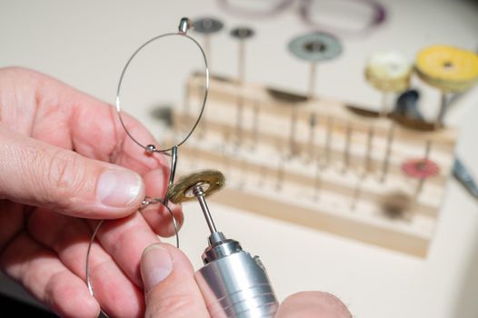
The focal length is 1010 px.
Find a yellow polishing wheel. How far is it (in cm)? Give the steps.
Location: (388, 71)
Endpoints: (366, 64), (409, 78)
Apparent size = sqrt((409 - 366)**2 + (78 - 64)**2) = 45 px
True size ~ 2.3 cm
Distance = focal length * true size / apparent size = 1010 * 2.3 / 45 = 51.6 cm
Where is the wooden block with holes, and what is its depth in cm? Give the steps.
Location: (321, 162)
Endpoints: (174, 118), (441, 200)
Apparent size = sqrt((441 - 174)**2 + (200 - 118)**2) = 279 px
True size ~ 14.7 cm
Distance = focal length * true size / apparent size = 1010 * 14.7 / 279 = 53.2 cm
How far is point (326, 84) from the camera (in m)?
0.611
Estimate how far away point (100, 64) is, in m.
0.623
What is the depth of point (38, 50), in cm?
64.0
